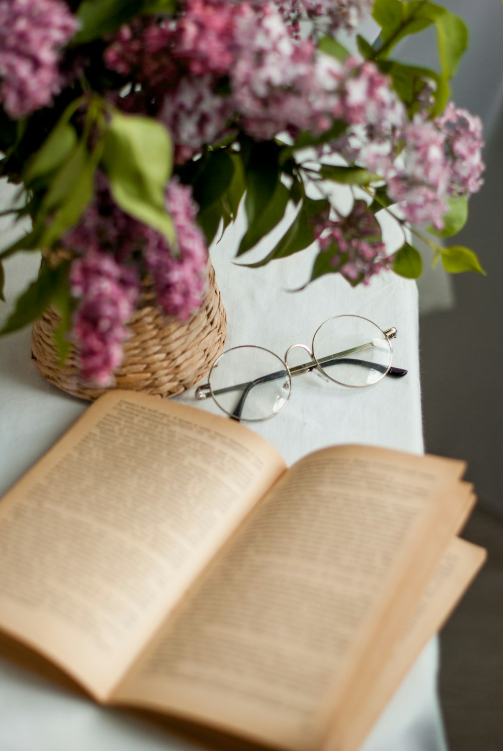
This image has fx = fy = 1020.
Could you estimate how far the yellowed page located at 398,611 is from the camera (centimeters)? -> About 51.4 centimeters
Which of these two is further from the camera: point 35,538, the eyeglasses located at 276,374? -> The eyeglasses located at 276,374
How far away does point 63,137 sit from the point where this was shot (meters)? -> About 0.461 meters
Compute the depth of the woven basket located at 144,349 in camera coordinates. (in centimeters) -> About 59.6 centimeters
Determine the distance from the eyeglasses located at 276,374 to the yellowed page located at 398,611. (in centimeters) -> About 19.7 centimeters
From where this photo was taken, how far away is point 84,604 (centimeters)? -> About 52.0 centimeters
